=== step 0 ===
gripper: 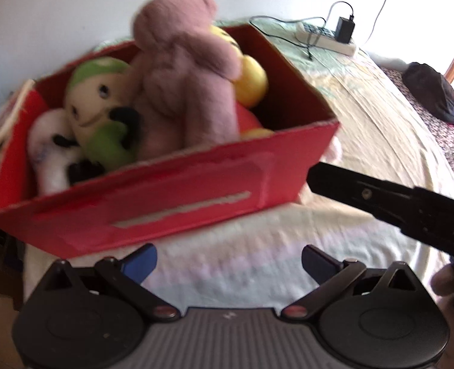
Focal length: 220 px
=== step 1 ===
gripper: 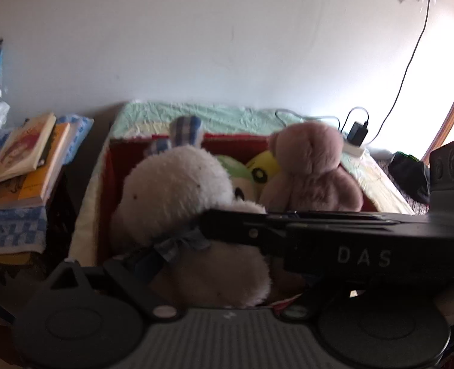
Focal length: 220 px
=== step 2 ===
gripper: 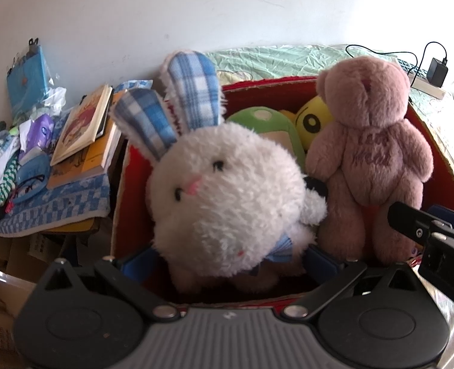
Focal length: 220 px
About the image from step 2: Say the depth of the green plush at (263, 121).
About 6.6 inches.
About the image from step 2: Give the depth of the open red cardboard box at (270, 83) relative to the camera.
About 8.0 inches.
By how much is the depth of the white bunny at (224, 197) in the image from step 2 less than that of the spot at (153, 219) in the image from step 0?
3.7 inches.
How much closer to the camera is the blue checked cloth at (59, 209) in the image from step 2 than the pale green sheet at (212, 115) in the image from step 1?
9.3 inches.
